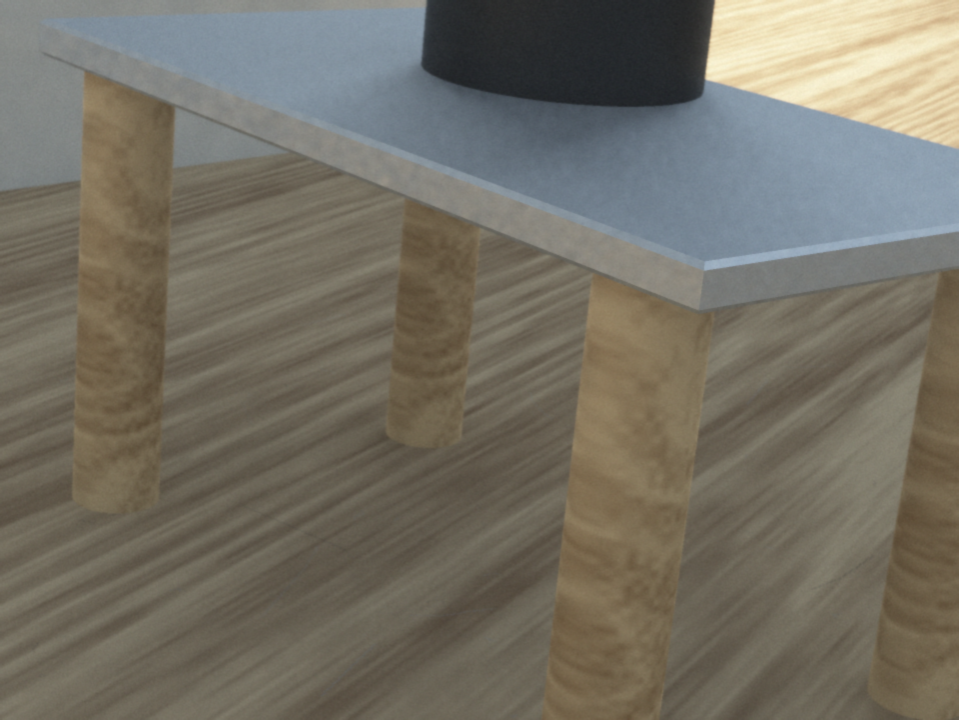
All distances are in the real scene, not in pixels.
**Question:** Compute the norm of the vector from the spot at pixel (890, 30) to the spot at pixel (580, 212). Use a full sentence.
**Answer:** distance from the spot at pixel (890, 30) to the spot at pixel (580, 212) is roughly 104.9 centimeters

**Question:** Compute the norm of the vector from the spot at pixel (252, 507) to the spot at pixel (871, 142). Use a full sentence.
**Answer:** distance from the spot at pixel (252, 507) to the spot at pixel (871, 142) is roughly 16.6 centimeters

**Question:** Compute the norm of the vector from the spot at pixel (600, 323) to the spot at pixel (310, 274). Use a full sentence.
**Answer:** distance from the spot at pixel (600, 323) to the spot at pixel (310, 274) is roughly 34.2 centimeters

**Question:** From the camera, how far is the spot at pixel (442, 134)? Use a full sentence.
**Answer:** The camera sees the spot at pixel (442, 134) at a depth of 34.8 centimeters.

